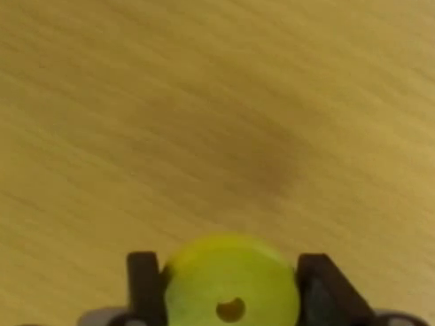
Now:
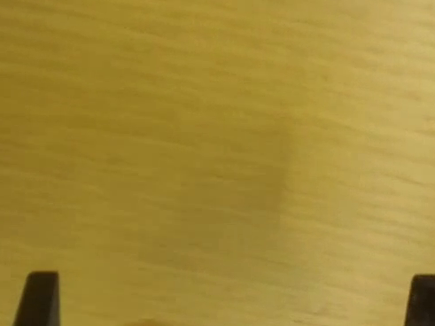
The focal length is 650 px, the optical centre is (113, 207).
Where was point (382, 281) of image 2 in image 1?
out of view
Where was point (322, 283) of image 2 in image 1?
out of view
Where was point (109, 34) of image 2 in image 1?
out of view
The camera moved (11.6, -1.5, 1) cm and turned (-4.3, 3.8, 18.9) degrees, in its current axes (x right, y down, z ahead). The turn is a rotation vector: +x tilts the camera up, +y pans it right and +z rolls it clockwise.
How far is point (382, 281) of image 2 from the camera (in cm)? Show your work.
Match in image 1: out of view, so can't triangulate
Estimated depth ≈ 21.3 cm
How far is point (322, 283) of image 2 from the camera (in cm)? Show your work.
Match in image 1: out of view, so can't triangulate
Estimated depth ≈ 21.3 cm
